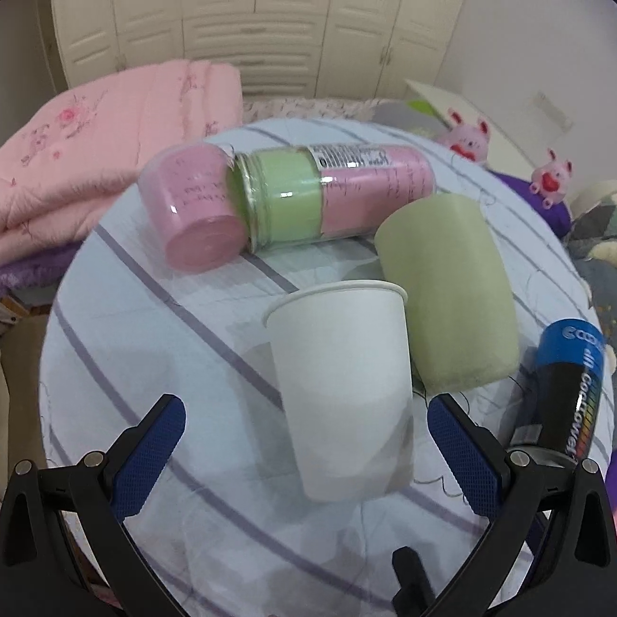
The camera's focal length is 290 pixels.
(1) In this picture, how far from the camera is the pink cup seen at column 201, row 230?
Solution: 15.1 centimetres.
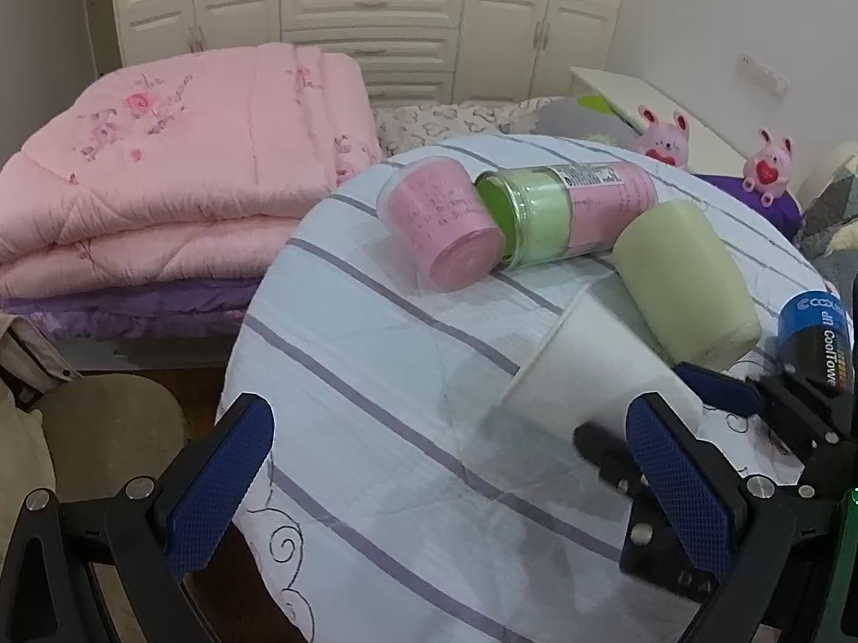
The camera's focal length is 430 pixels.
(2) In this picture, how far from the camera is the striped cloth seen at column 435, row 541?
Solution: 16.1 centimetres.
